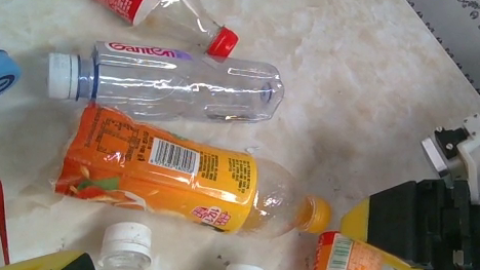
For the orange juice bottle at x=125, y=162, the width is 5.2 cm.
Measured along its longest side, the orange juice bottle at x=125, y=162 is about 19.9 cm.
